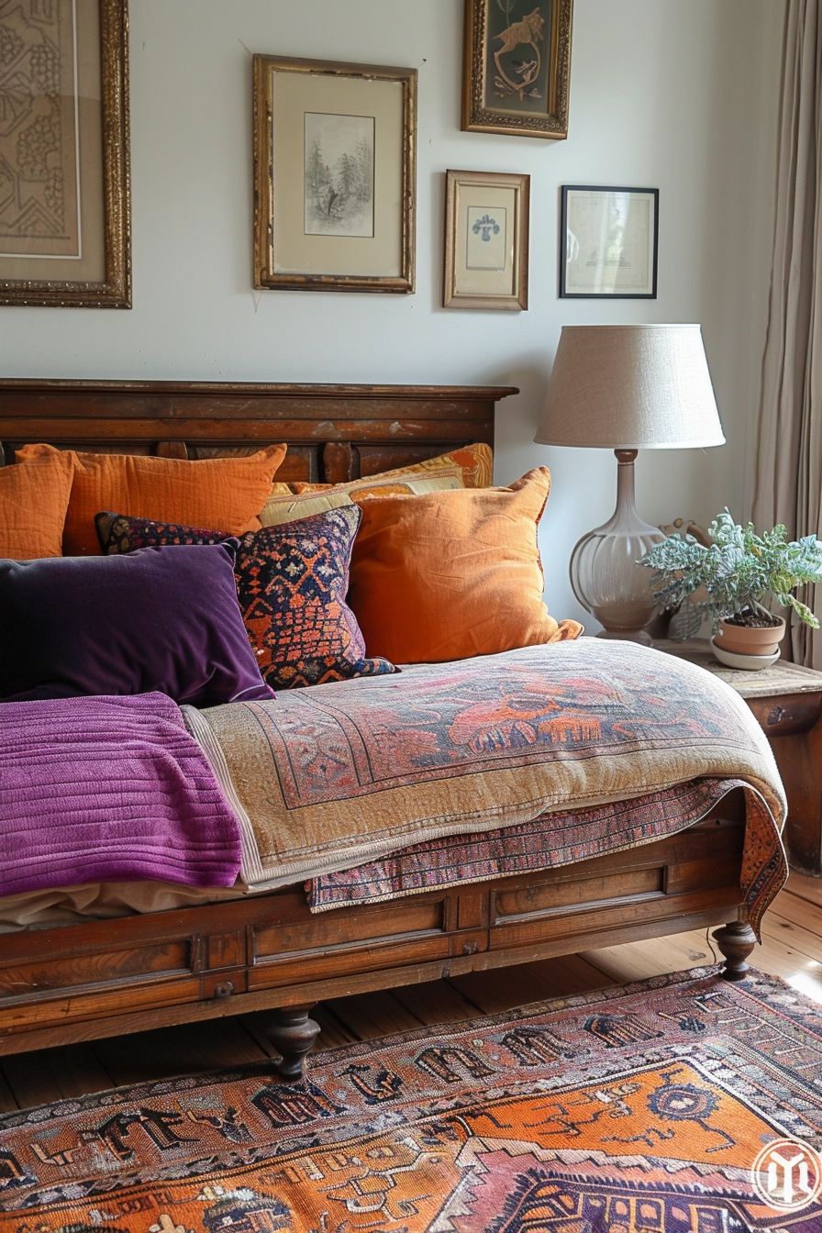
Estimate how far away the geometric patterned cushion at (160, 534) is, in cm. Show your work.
Edge pixels: (98, 538), (237, 538)
True size ≈ 29.0 cm
Apparent size = 237 - 98 = 139 px
Focal length ≈ 1160 px
Depth = focal length × true size / apparent size = 1160 × 29.0 / 139 = 242.0 cm
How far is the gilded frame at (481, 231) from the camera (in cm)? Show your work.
Edge pixels: (487, 172), (484, 309)
True size ≈ 36.1 cm
Apparent size = √((487 - 484)² + (309 - 172)²) = 137 px
Depth = focal length × true size / apparent size = 1160 × 36.1 / 137 = 305.7 cm
